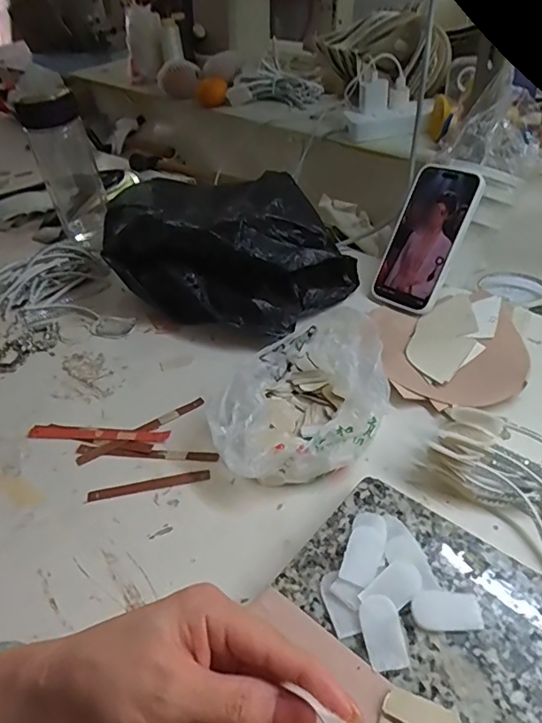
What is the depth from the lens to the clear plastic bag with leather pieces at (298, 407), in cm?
49.3
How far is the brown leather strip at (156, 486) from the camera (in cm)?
47.3
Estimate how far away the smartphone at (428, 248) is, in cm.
62.1
